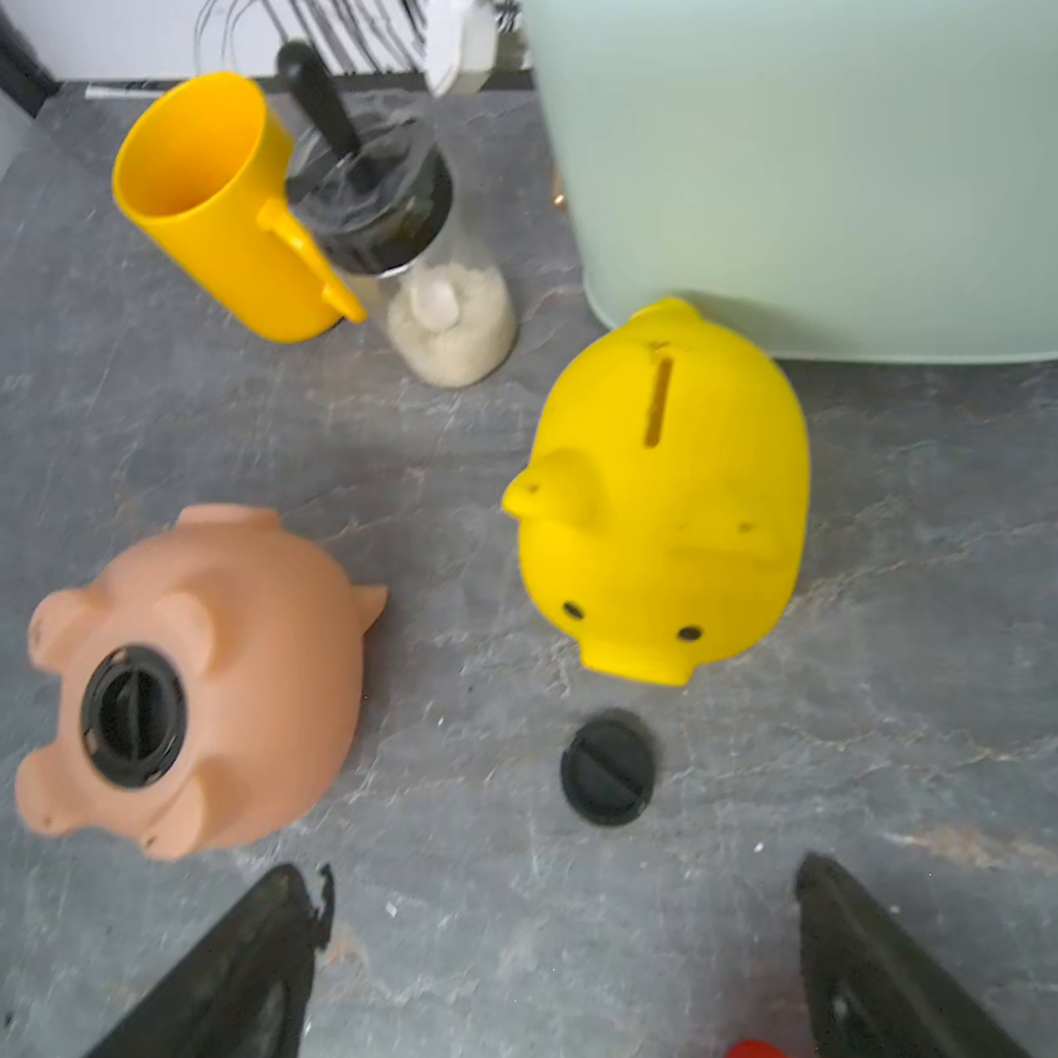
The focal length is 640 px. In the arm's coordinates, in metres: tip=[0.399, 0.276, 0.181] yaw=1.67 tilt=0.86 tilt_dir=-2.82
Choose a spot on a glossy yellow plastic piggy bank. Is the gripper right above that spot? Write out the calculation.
Glossy yellow plastic piggy bank: pixel (656, 500)
Spot straight below the gripper: (665, 834)
Offset right in the picture ≈ 0.012 m
Offset up in the picture ≈ 0.084 m
Picture right, in the arm's axes = (cos(yaw), sin(yaw)) = (cos(1.67), sin(1.67)) = (-0.099, 0.995)
Picture up, in the arm's axes = (-sin(yaw), cos(yaw)) = (-0.995, -0.099)
Move = offset right * picture right + offset up * picture up = 0.012 * (-0.099, 0.995) + 0.084 * (-0.995, -0.099) = (-0.085, 0.004) m
Goal = tip + move = (0.399, 0.276) + (-0.085, 0.004) = (0.314, 0.280) m
Length of the move = sqrt((-0.085)^2 + 0.004^2) = 0.085 m
Lined up (within 0.02 m)? 0.085 >= 0.02, so no
